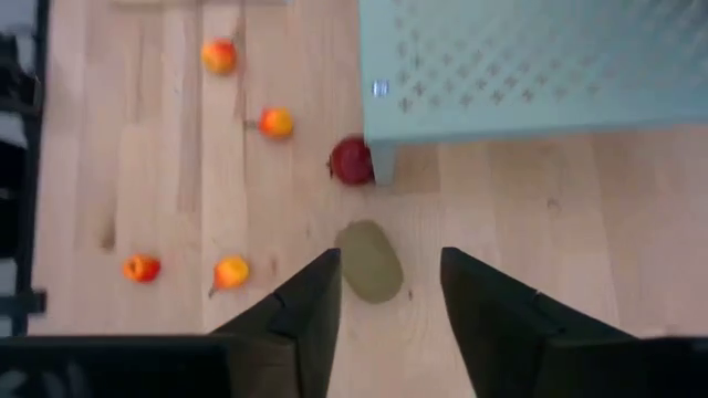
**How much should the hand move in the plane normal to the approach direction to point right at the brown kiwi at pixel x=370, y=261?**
Right 0.1 centimeters, down 9.6 centimeters

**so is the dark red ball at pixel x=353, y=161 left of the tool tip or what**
Yes

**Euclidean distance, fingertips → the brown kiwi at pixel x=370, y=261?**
About 19.1 centimeters

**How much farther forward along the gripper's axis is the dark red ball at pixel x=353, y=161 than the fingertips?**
About 20.6 centimeters

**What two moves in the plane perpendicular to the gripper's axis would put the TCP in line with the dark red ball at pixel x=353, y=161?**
Left 1.3 centimeters, down 2.2 centimeters

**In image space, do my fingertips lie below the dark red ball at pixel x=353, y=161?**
Yes

